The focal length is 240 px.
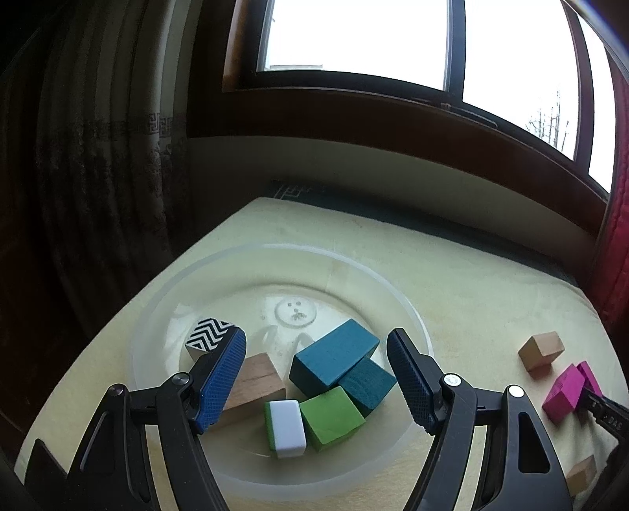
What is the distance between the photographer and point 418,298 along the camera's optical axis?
25.1cm

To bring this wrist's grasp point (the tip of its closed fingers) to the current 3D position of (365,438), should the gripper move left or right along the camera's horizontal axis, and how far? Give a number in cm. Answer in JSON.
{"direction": "right", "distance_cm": 3.3}

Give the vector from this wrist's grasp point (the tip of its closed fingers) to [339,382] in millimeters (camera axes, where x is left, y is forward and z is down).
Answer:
(-15, 4, 35)

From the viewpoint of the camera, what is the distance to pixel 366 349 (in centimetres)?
15.5

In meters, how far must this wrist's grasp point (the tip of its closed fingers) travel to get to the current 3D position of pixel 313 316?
0.088

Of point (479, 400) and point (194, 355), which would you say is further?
point (194, 355)

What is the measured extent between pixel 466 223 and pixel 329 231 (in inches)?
13.02

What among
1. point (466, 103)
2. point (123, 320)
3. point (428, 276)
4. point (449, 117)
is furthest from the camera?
point (466, 103)

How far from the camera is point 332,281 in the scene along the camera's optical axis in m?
0.245

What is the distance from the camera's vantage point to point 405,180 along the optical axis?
44.8 centimetres

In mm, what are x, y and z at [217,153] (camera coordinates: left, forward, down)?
(242, 521, -284)

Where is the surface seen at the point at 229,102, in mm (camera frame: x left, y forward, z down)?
(195, 432, -375)

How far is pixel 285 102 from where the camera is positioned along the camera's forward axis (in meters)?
0.410

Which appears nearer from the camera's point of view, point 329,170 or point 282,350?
point 282,350

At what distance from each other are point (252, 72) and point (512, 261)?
729mm

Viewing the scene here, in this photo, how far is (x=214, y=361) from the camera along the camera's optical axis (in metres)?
0.084

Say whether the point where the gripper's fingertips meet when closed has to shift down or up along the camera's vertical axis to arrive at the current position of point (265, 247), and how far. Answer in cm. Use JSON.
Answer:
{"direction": "up", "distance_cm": 5.5}

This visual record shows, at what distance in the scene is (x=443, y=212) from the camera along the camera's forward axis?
45.6 centimetres

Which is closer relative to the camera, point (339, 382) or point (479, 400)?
point (479, 400)

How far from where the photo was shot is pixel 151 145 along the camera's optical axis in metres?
0.396

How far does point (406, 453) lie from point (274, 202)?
0.412 metres

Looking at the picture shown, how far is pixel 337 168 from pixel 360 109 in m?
0.136

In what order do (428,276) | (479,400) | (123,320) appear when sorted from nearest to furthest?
1. (479,400)
2. (123,320)
3. (428,276)

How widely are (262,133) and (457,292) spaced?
0.474 meters

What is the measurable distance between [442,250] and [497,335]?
172 millimetres

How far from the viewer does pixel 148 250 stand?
54.5cm

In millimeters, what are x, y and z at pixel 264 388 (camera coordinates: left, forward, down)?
(29, 127, 71)
